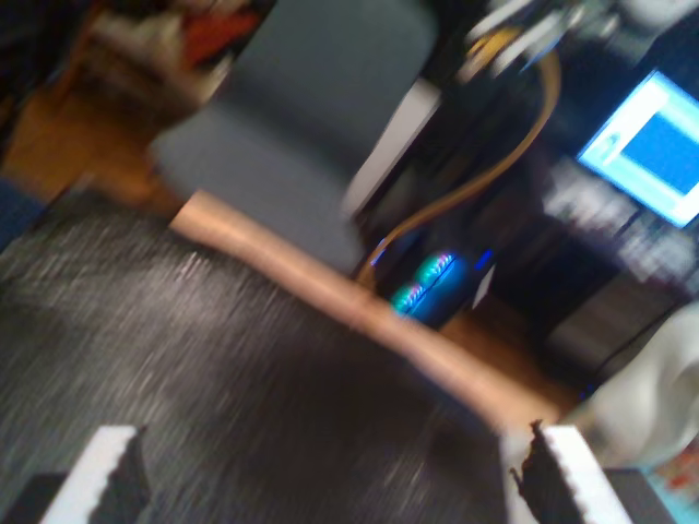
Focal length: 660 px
**Question:** The spot at (263, 115) vs the spot at (625, 183): is the first one nearer the camera?
A: No
B: Yes
**Answer:** B: Yes

**Question:** The spot at (487, 501) vs the spot at (204, 388): is the first one nearer the camera?
A: Yes
B: No
**Answer:** B: No

**Question:** The spot at (137, 121) vs the spot at (168, 61): is the first one nearer the camera?
A: No
B: Yes
**Answer:** A: No

**Question:** Please compute the straight-line distance between the spot at (137, 121) and the spot at (168, 61).
A: 0.23 metres
B: 0.44 metres
**Answer:** B: 0.44 metres

**Question:** What depth does the camera see the spot at (85, 340) at?
A: 0.50 metres
B: 0.16 metres
C: 0.29 metres
**Answer:** A: 0.50 metres

**Question:** Measure the spot at (204, 388) to the spot at (85, 340), straight line.
A: 0.10 metres
B: 0.05 metres
C: 0.01 metres
D: 0.02 metres
**Answer:** A: 0.10 metres

